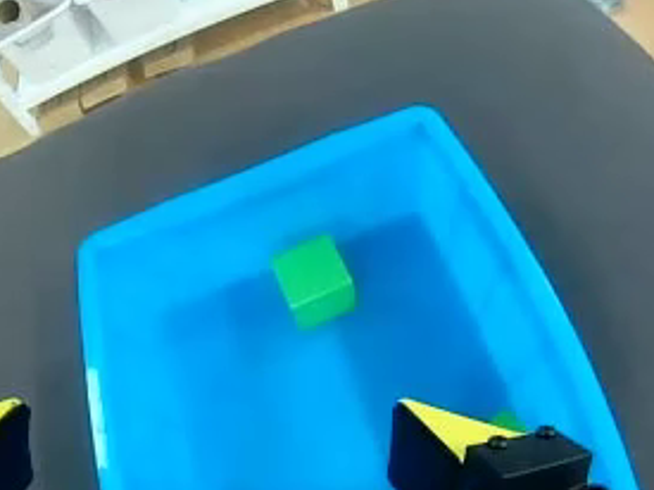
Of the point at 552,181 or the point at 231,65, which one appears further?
the point at 231,65

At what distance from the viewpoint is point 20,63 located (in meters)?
1.233

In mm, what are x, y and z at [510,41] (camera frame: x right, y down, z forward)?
(136, -141, 322)

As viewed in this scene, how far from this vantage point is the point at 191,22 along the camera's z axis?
134.1cm

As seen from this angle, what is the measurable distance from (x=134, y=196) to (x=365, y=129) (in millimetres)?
170

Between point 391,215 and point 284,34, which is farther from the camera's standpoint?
point 284,34

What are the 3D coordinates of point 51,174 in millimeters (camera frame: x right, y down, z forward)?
(-203, -53, 332)

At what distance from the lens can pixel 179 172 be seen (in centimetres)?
31.0

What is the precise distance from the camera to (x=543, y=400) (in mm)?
178

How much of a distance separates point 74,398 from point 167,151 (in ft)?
0.563

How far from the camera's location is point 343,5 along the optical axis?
146.3cm

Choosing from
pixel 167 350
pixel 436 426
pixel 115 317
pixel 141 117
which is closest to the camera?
pixel 436 426

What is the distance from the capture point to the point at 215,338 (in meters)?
0.242

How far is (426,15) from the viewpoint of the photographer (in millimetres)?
348

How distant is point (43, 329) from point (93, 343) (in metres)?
0.114

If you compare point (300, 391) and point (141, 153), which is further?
point (141, 153)

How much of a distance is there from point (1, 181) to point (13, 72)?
51.56 inches

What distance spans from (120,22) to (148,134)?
119.5cm

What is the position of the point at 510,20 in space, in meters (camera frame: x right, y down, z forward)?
(0.144, -0.164, 0.334)

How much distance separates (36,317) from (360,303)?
19.8cm

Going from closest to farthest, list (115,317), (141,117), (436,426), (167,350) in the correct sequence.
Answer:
1. (436,426)
2. (115,317)
3. (167,350)
4. (141,117)

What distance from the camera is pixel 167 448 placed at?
20.3 centimetres

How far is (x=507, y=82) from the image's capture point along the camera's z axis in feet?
0.996
